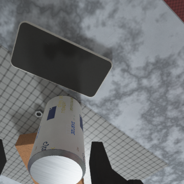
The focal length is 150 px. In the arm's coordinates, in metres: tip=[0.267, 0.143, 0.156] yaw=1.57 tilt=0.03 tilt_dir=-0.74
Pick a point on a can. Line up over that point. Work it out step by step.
Can: pixel (59, 145)
Going straight down, the gripper lands at: (61, 79)
Offset right in the image ≈ 0.006 m
Offset up in the image ≈ -0.031 m
Image right, in the arm's axes = (cos(yaw), sin(yaw)) = (cos(1.57), sin(1.57)) = (0.001, 1.000)
Image up, in the arm's axes = (-sin(yaw), cos(yaw)) = (-1.000, 0.001)
Move = offset right × image right + offset up × image up = 0.006 × (0.001, 1.000) + (-0.031) × (-1.000, 0.001) = (0.031, 0.006) m
Target = tip + move = (0.267, 0.143) + (0.031, 0.006) = (0.298, 0.149) m
Distance to move = √(0.031² + 0.006²) = 0.032 m
Already lined up (within 0.02 m)? 0.032 ≥ 0.02, so no
